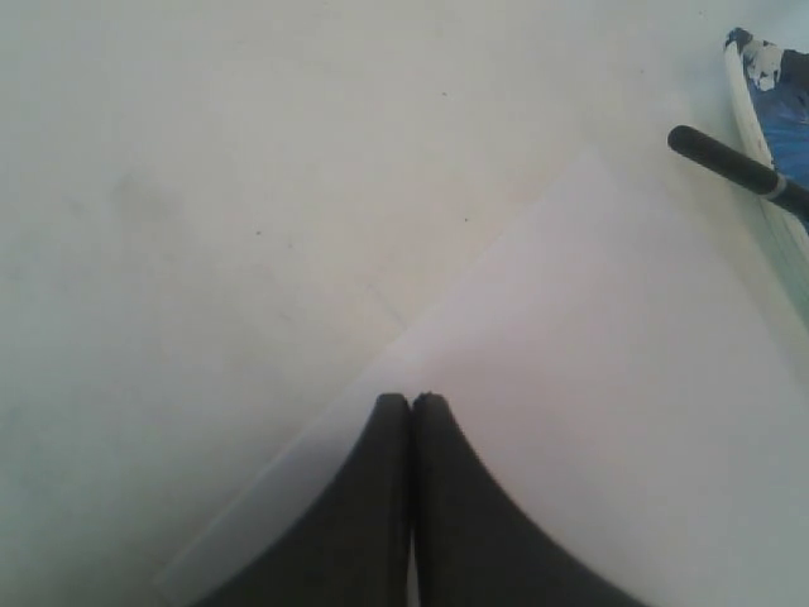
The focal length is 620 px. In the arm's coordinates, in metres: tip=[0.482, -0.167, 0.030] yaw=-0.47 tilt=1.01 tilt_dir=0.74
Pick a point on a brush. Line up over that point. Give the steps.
Brush: at (733, 166)
Going straight down, the gripper lands at: (399, 446)
Gap right in the image ≈ 0.125 m
Gap up in the image ≈ 0.115 m
Image right, in the arm's axes = (cos(yaw), sin(yaw)) = (cos(-0.47), sin(-0.47)) = (0.892, -0.453)
Image up, in the arm's axes = (-sin(yaw), cos(yaw)) = (0.453, 0.892)
Move = gap right · image right + gap up · image up = 0.125 · (0.892, -0.453) + 0.115 · (0.453, 0.892) = (0.164, 0.046) m
New position = tip + move = (0.482, -0.167) + (0.164, 0.046) = (0.646, -0.121) m
Length of the move = √(0.164² + 0.046²) = 0.170 m
Lined up before the move (within 0.02 m)? 0.170 ≥ 0.02, so no
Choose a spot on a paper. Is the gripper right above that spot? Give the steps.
Paper: at (607, 381)
Going straight down, the gripper lands at: (399, 446)
Gap right in the image ≈ 0.062 m
Gap up in the image ≈ 0.026 m
Image right, in the arm's axes = (cos(yaw), sin(yaw)) = (cos(-0.47), sin(-0.47)) = (0.892, -0.453)
Image up, in the arm's axes = (-sin(yaw), cos(yaw)) = (0.453, 0.892)
Move = gap right · image right + gap up · image up = 0.062 · (0.892, -0.453) + 0.026 · (0.453, 0.892) = (0.067, -0.005) m
New position = tip + move = (0.482, -0.167) + (0.067, -0.005) = (0.549, -0.172) m
Length of the move = √(0.067² + (-0.005)²) = 0.067 m
Lined up (within 0.02 m)? 0.067 ≥ 0.02, so no
